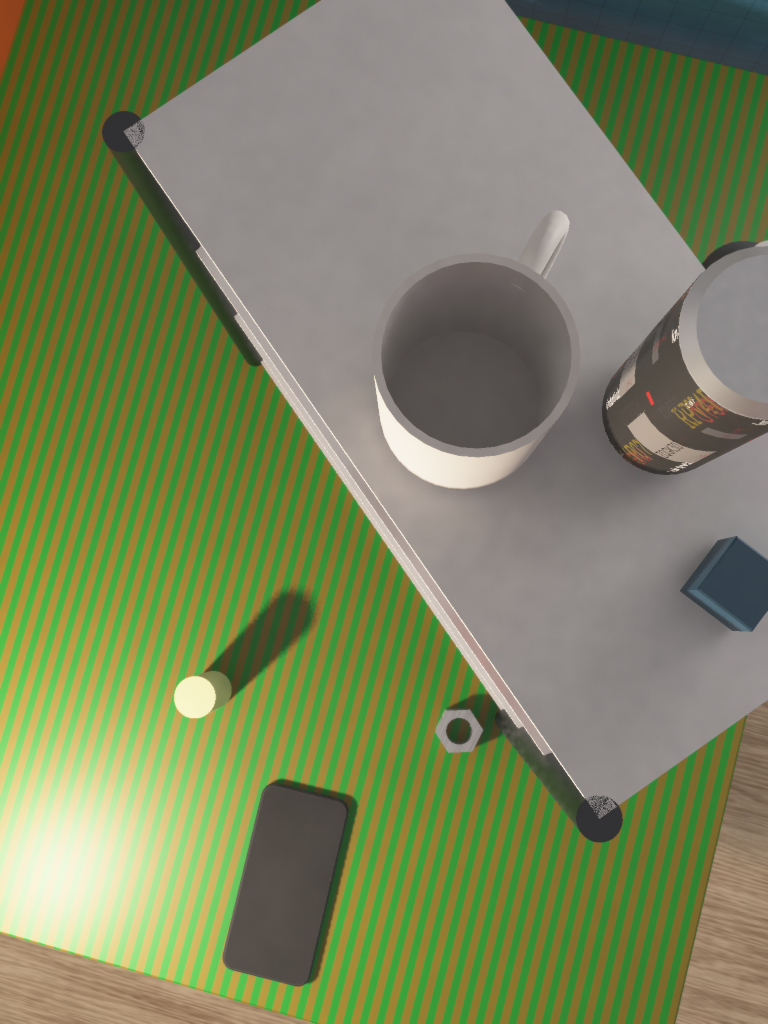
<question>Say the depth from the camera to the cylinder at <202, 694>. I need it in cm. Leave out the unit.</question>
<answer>76.3</answer>
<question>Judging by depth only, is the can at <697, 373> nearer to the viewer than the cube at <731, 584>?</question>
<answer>yes</answer>
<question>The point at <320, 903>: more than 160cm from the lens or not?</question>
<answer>no</answer>
